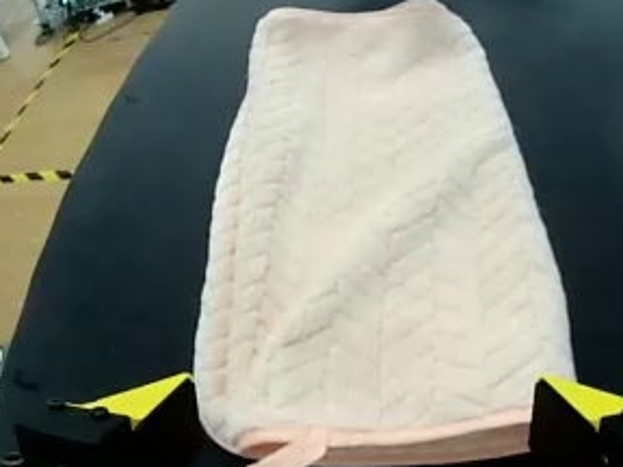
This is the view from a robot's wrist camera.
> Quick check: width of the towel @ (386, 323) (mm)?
195 millimeters
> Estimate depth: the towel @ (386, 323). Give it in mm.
222 millimeters
